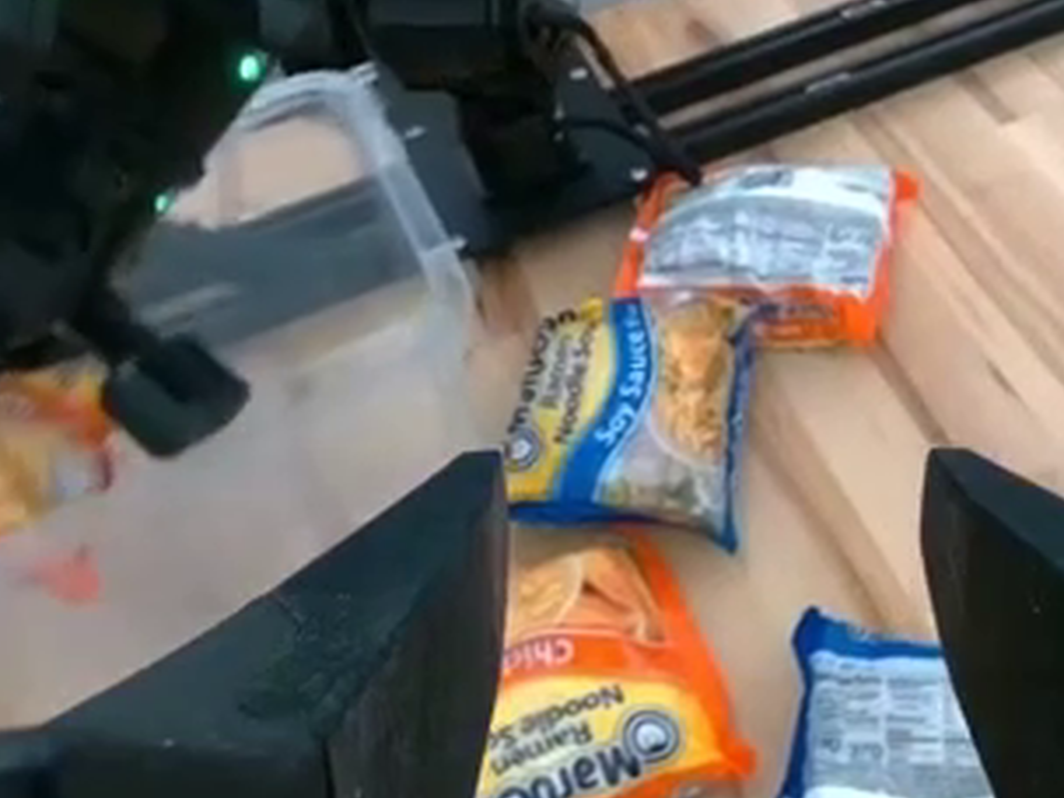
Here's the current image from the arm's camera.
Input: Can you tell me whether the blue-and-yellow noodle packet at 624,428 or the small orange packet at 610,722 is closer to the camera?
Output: The small orange packet.
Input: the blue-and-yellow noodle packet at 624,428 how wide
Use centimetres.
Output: 9.8 cm.
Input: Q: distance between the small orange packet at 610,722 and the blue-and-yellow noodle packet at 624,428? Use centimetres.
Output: 12.0 cm.
